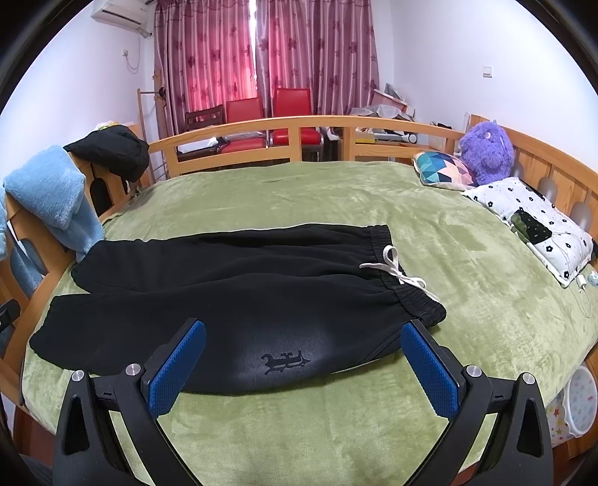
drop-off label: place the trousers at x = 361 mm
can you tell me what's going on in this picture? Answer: a pair of black trousers with a white drawstring is lying on a bed with a green cover, with two gripper arms with blue pads in the foreground.
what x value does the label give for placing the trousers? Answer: the label gives an x value of 361 mm.
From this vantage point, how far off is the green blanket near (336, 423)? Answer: 23.9 cm
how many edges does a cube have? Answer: twelve edges
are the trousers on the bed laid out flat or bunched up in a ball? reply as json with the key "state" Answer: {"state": "laid out flat"}
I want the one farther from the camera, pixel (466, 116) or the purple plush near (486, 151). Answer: Pixel (466, 116)
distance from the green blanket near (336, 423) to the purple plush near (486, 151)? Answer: 129.6 cm
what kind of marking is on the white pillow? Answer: small dark spots
